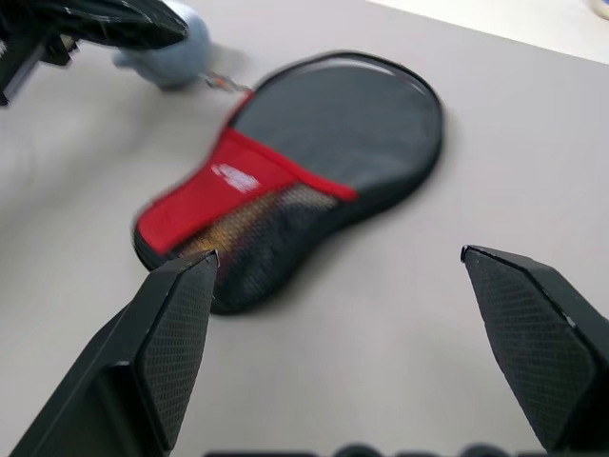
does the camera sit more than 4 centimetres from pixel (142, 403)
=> Yes
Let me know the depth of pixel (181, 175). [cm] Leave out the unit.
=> 30.1
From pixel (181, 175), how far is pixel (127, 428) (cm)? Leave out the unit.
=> 25.9
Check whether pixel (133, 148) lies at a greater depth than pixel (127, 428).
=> Yes
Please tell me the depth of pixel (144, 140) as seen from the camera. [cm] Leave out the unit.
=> 32.3
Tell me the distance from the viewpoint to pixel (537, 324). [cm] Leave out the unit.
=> 7.2
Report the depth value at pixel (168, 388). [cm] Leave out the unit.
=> 7.0
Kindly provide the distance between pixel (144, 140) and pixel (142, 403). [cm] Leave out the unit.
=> 30.1
